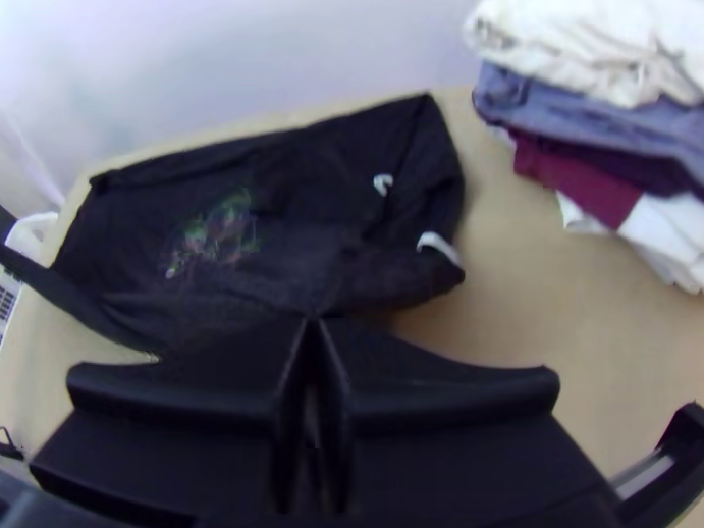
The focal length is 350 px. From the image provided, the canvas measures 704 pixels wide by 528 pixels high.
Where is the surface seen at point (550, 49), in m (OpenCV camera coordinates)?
(0.145, -0.143, 0.182)

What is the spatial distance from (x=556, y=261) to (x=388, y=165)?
0.658 ft

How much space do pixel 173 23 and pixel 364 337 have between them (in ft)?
1.98

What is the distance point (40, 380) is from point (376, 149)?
62.5 centimetres

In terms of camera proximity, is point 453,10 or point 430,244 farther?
point 453,10

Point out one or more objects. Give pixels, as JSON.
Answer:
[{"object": "t-shirt", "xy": [234, 287]}]

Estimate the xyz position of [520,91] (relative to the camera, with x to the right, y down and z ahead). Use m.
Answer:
(0.134, -0.128, 0.224)

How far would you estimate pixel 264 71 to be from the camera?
509 millimetres

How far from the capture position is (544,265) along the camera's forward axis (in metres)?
0.27

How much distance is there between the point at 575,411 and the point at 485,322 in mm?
109

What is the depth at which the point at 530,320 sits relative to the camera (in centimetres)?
25.6

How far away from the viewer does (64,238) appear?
0.54 meters

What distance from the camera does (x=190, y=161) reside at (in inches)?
19.34

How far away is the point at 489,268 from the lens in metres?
0.29

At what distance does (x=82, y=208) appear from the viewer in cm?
56.9

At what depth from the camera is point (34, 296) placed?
0.49 meters

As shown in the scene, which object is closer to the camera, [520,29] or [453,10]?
[520,29]

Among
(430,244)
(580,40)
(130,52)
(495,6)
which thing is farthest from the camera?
(130,52)
